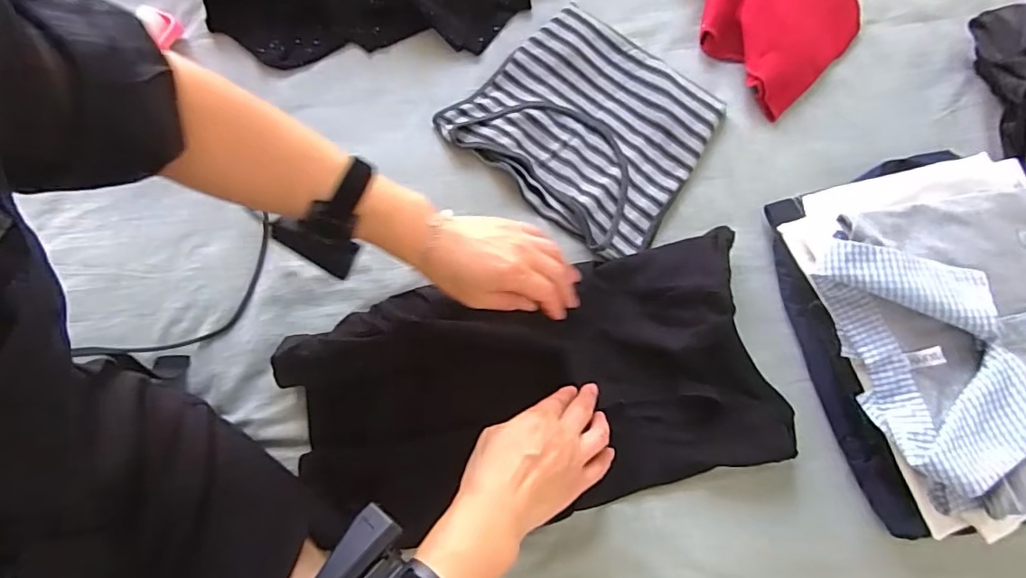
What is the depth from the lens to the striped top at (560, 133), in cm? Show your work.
Opposite edges: (449, 105), (649, 246)
Real size across the line of sight ≈ 26.6 cm
Size in the image = √((649 − 449)² + (246 − 105)²) = 245 px
Focal length ≈ 520 px
Depth = focal length × real size / size in the image = 520 × 26.6 / 245 = 56.5 cm
